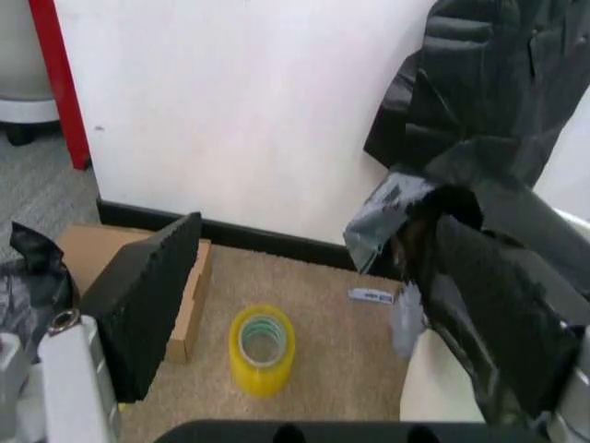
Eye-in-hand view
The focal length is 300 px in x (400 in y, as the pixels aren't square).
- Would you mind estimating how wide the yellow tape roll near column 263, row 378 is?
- 11.5cm
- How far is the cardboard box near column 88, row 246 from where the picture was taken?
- 58.0cm
